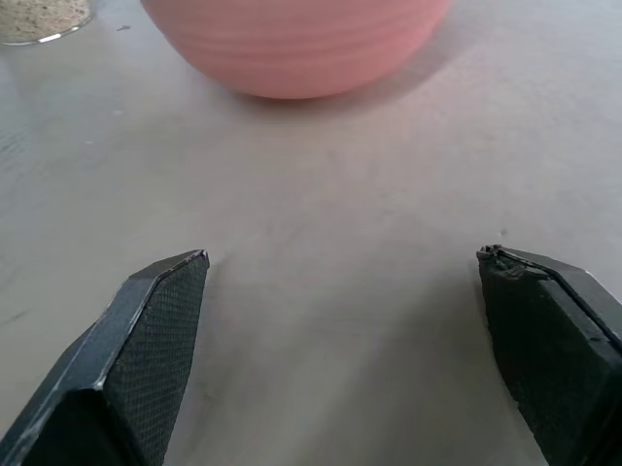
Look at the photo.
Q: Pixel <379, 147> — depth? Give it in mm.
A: 136 millimeters
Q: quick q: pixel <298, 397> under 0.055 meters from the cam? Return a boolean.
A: false
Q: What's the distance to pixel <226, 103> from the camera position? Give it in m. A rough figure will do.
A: 0.16 meters
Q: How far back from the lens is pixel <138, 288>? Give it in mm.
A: 72 millimeters
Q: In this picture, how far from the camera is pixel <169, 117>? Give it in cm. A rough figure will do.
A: 16 centimeters
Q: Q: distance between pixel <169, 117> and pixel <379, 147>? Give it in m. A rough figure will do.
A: 0.09 meters
